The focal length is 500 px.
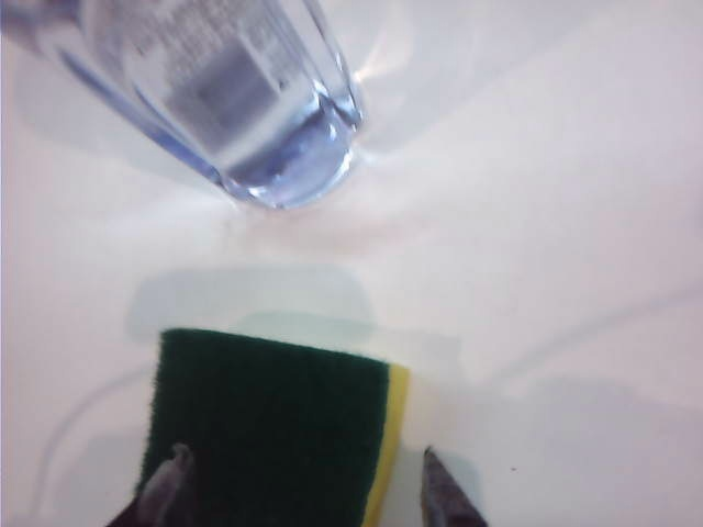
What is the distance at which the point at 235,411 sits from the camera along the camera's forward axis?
13.5cm

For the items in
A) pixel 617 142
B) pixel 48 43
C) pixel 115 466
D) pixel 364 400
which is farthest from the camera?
pixel 115 466

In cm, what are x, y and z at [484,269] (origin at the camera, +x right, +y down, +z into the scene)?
(3.9, 0.2, 15.3)

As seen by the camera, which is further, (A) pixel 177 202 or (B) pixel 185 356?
(A) pixel 177 202

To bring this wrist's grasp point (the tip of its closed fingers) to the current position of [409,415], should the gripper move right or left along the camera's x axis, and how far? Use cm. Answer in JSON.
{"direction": "right", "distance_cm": 2.4}

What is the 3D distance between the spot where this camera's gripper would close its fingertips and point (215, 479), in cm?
5.2

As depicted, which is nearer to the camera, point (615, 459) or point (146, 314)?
point (615, 459)

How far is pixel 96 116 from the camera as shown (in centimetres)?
21.1

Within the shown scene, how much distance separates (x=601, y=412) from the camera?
137 millimetres

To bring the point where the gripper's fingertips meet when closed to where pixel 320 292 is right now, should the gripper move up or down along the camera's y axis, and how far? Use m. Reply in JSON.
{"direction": "up", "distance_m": 0.027}

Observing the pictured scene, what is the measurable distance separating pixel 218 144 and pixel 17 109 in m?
0.149

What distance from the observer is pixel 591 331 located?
142 mm

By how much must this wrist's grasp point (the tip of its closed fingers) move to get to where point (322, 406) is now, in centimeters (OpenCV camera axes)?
(0.0, 0.1, 3.4)

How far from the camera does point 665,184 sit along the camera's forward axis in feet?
0.475

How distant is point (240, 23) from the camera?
0.103 meters

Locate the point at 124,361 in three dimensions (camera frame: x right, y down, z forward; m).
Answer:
(-0.084, 0.036, 0.181)

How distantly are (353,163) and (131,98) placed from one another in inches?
3.02

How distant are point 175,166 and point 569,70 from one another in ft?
0.473

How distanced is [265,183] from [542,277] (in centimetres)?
9.2

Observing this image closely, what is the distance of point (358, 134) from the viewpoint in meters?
0.175

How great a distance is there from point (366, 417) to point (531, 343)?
0.177ft

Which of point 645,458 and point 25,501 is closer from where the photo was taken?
point 645,458

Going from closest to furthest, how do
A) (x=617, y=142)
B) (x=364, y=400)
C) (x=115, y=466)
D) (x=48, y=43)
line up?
(x=48, y=43)
(x=364, y=400)
(x=617, y=142)
(x=115, y=466)

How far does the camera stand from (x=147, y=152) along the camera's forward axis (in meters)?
0.199

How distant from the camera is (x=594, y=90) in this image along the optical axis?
0.156 m

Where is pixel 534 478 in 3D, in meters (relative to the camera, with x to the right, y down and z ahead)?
(0.049, 0.059, 0.138)

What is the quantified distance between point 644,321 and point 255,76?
12.1cm
